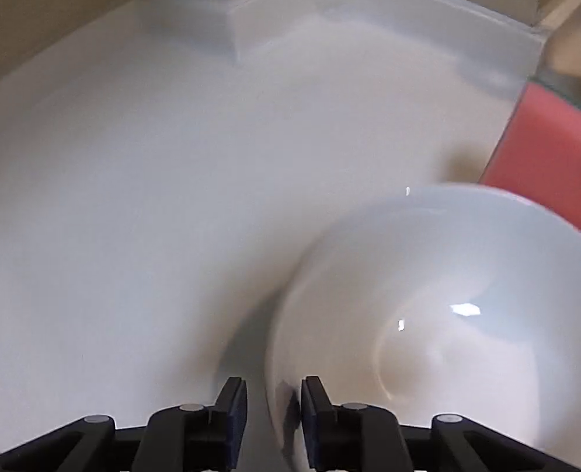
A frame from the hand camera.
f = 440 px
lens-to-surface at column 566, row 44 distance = 401 mm
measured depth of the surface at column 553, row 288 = 181 mm
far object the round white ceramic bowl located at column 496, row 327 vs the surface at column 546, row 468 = the round white ceramic bowl located at column 496, row 327
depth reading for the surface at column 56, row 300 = 250 mm
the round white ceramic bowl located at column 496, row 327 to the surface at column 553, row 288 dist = 37 mm
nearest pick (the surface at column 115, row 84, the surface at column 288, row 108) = the surface at column 288, row 108
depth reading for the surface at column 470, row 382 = 198 mm
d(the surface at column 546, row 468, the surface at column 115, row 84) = 452 mm
